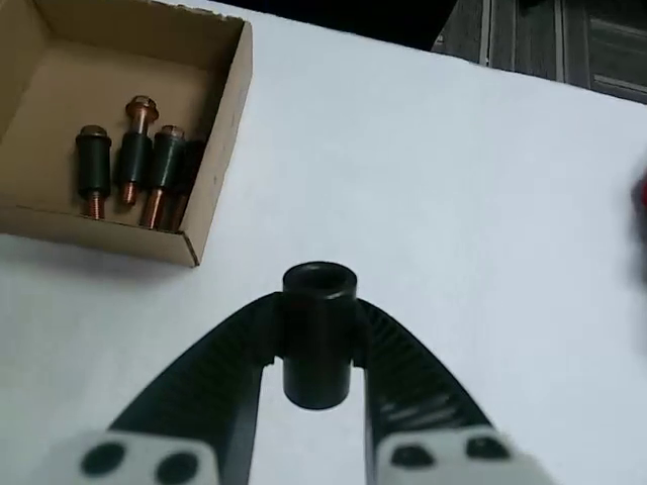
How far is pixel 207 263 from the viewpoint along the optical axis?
28.3 centimetres

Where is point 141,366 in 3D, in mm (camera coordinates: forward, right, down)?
(257, -108, 69)

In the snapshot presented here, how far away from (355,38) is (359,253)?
0.18 metres

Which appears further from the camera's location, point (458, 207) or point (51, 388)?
point (458, 207)

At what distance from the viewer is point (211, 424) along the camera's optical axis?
8.2cm

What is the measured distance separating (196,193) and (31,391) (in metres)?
0.14

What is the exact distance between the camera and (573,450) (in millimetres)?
269

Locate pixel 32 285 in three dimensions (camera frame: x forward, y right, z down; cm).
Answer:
(26.5, -17.4, 2.5)

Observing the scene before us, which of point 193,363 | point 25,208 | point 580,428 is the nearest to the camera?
point 193,363

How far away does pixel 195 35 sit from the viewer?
304mm

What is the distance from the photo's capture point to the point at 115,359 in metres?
0.26

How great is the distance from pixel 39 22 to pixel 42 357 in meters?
0.22

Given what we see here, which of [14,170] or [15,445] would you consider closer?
[15,445]

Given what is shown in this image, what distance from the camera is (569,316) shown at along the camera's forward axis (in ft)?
0.99

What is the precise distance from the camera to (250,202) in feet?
0.99

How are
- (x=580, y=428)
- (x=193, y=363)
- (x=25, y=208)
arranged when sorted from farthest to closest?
1. (x=580, y=428)
2. (x=25, y=208)
3. (x=193, y=363)

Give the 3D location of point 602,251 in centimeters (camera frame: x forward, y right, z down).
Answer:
(32.2, 18.9, 0.6)

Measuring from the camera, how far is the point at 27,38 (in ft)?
0.98

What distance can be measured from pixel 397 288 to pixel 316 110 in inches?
5.66

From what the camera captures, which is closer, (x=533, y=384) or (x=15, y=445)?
(x=15, y=445)

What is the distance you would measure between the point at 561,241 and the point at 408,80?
16.5cm

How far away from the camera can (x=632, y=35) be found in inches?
56.12

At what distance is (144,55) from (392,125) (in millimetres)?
185
